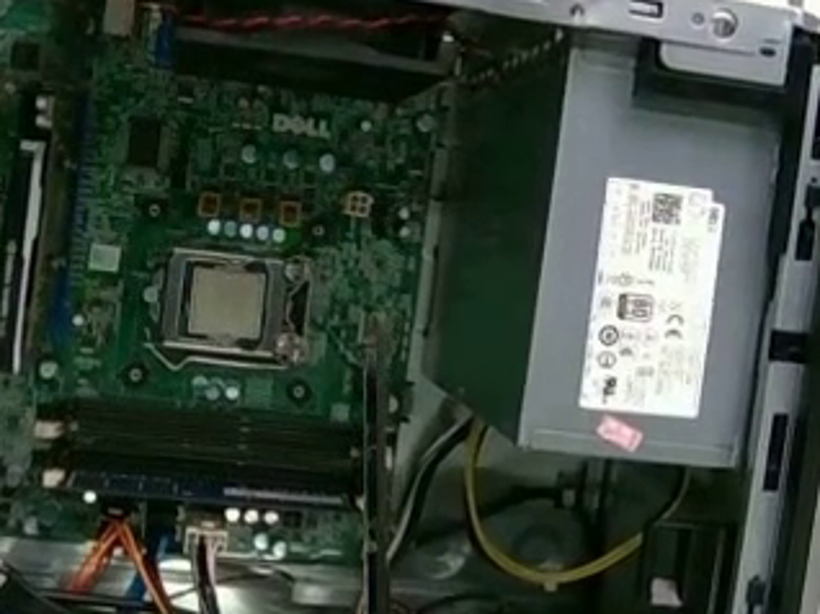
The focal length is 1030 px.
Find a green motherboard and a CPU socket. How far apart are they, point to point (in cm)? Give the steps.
Green motherboard: pixel (140, 236), depth: about 46.1 cm
CPU socket: pixel (225, 310), depth: about 46.4 cm
Difference in the image plane: about 5.1 cm
Depth difference = 46.4 - 46.1 = 0.3 cm
Straight-line distance = sqrt(difference in the image plane^2 + depth difference^2) = sqrt(5.1^2 + 0.3^2) = 5.1 cm
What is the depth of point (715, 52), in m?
0.33
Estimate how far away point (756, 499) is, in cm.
34.2
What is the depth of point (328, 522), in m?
0.48
